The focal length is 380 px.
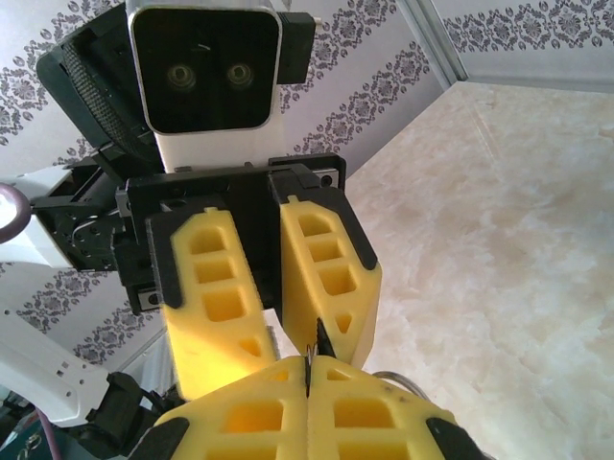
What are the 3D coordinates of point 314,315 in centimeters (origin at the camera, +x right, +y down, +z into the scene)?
(0.2, 2.4, 11.2)

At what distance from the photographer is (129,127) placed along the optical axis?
0.608 ft

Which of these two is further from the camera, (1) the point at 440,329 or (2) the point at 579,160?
(2) the point at 579,160

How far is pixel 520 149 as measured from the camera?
48.6 centimetres

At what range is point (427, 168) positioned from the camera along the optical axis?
1.950 ft

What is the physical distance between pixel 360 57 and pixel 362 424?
2.442 ft

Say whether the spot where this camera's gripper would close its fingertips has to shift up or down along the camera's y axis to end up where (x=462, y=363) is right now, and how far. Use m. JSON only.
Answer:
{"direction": "down", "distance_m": 0.086}

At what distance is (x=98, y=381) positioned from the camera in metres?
0.477

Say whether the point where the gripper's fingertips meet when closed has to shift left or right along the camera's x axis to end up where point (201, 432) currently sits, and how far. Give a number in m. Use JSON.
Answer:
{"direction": "left", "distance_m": 0.018}

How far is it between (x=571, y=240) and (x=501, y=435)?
0.197m

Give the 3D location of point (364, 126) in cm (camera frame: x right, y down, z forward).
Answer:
(11.6, -21.8, 76.8)

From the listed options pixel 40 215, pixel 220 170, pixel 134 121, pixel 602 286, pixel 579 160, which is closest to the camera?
pixel 220 170

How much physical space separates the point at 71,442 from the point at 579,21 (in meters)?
0.991

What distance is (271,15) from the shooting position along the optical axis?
11.7cm

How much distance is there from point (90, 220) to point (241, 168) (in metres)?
0.127

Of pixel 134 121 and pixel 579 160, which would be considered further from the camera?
pixel 579 160

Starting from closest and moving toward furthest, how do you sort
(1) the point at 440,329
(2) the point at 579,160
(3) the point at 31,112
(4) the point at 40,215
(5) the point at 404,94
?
(4) the point at 40,215 < (1) the point at 440,329 < (2) the point at 579,160 < (3) the point at 31,112 < (5) the point at 404,94

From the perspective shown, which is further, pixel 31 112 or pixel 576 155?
pixel 31 112

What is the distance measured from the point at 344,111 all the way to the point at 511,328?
533 millimetres

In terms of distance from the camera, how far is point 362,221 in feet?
2.006

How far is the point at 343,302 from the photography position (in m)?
0.111

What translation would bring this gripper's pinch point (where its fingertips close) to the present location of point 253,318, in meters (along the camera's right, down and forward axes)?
(-0.015, -0.012, 0.010)

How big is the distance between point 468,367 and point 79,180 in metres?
0.353

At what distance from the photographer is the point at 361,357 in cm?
11.0

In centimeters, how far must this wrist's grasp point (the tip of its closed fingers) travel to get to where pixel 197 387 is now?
3.5

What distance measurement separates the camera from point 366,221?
605 millimetres

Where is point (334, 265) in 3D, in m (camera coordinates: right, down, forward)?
(0.009, 0.010, 0.119)
